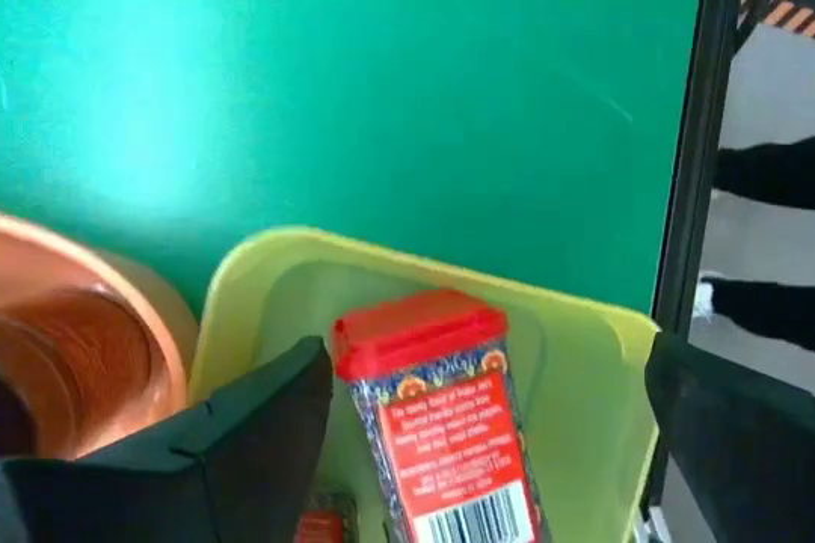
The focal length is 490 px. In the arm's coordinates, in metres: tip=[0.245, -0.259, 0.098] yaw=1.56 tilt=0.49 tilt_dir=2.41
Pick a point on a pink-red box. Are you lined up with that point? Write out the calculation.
Pink-red box: pixel (436, 415)
Going straight down, the gripper lands at: (459, 351)
Offset right in the image ≈ -0.007 m
Offset up in the image ≈ -0.017 m
Image right, in the arm's axes = (cos(yaw), sin(yaw)) = (cos(1.56), sin(1.56)) = (0.011, 1.000)
Image up, in the arm's axes = (-sin(yaw), cos(yaw)) = (-1.000, 0.011)
Move = offset right × image right + offset up × image up = -0.007 × (0.011, 1.000) + (-0.017) × (-1.000, 0.011) = (0.017, -0.007) m
Goal = tip + move = (0.245, -0.259) + (0.017, -0.007) = (0.262, -0.266) m
Length of the move = √(0.017² + (-0.007)²) = 0.018 m
Lined up (within 0.02 m)? 0.018 < 0.02, so yes
